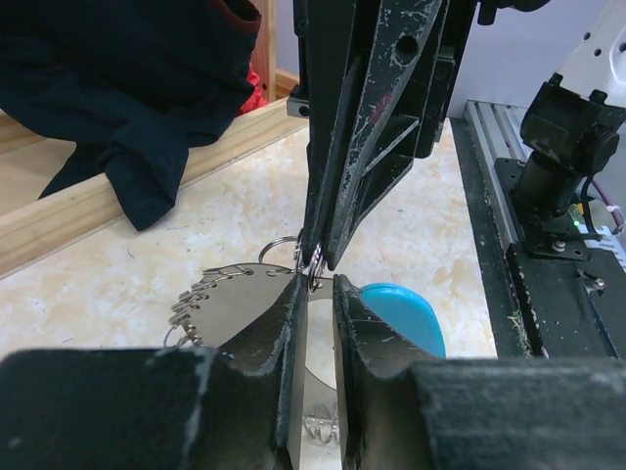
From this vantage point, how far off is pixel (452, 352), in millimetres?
Roughly 328 millimetres.
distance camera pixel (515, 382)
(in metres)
Roughly 0.032 metres.
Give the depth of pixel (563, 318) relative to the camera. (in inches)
Roughly 14.1 inches.
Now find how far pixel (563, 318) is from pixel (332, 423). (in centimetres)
Roughly 24.3 centimetres.
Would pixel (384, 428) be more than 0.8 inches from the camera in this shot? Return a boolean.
True
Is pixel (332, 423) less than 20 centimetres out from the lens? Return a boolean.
False
